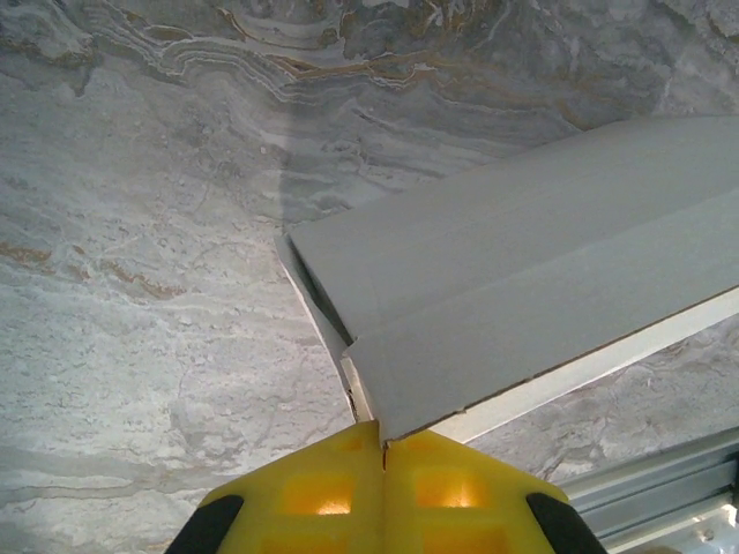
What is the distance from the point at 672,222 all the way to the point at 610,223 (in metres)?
0.015

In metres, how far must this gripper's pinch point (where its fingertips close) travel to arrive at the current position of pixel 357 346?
0.021

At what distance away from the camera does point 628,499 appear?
0.330 m

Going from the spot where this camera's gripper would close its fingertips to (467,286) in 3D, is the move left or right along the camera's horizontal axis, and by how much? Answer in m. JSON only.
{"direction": "right", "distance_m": 0.021}

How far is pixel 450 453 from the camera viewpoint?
2.95 inches

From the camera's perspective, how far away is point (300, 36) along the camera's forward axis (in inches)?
7.67

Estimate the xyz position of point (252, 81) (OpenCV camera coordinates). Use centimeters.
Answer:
(-5.3, -8.4, 19.4)

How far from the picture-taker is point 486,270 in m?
0.116

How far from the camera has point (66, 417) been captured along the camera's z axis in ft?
0.671

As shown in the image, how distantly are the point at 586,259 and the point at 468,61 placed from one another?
14.7 cm

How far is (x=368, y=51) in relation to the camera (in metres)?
0.204

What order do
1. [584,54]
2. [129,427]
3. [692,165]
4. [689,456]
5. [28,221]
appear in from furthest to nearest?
[689,456], [584,54], [129,427], [28,221], [692,165]

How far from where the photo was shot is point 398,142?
21.8 centimetres

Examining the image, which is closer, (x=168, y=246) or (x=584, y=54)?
(x=168, y=246)

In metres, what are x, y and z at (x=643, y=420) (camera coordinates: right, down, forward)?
(0.187, 0.099, 0.312)

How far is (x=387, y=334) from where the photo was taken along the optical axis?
0.324ft

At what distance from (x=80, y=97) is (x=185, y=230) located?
0.064m

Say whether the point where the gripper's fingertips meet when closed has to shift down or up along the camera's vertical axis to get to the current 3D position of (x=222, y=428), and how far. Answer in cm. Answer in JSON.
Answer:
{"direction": "down", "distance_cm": 4.1}

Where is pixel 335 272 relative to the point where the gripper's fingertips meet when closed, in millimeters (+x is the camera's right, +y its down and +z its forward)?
(-13, -36, 44)

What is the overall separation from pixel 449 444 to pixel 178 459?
19.3cm

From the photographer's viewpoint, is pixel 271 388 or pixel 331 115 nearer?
pixel 331 115

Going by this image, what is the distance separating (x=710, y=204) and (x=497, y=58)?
0.135 meters

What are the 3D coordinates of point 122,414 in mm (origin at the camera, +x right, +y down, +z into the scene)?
(-119, 65, 211)

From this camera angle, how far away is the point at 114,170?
18.7cm

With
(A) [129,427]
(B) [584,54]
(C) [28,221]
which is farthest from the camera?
(B) [584,54]

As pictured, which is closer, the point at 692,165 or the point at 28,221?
the point at 692,165

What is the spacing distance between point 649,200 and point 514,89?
12.0cm
